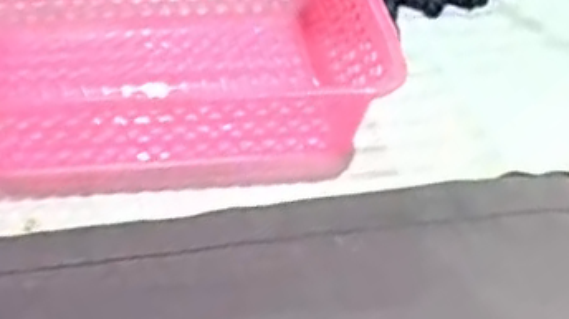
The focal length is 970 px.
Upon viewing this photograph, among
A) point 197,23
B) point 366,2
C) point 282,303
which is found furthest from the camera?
point 197,23

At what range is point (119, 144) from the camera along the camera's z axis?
61.9 cm

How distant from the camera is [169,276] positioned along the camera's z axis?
0.563 metres

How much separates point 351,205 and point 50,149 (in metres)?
0.195

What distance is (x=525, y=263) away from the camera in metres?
0.601

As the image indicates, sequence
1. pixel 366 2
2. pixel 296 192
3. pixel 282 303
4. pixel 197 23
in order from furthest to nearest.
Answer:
pixel 197 23
pixel 366 2
pixel 296 192
pixel 282 303

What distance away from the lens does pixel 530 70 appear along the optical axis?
76.7cm

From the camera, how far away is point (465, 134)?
2.256ft

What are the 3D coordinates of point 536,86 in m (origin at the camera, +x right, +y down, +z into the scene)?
(0.188, -0.054, 0.749)

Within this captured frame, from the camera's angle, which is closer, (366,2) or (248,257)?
(248,257)

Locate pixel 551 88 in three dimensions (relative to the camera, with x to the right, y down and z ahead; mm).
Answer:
(199, -53, 750)

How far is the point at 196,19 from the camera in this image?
0.771 metres

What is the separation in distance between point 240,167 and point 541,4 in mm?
338

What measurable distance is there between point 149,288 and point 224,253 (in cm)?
5.1

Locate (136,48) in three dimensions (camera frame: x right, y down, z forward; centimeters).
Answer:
(-11.5, -8.6, 74.6)

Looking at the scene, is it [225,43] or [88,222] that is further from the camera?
[225,43]

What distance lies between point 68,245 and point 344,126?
19.8 cm

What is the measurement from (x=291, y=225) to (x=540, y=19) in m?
0.336

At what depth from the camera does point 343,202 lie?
0.624 meters

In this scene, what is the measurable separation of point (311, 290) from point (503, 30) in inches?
13.21

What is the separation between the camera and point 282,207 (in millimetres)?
614

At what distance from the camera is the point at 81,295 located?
554 millimetres

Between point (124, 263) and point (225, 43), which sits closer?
point (124, 263)
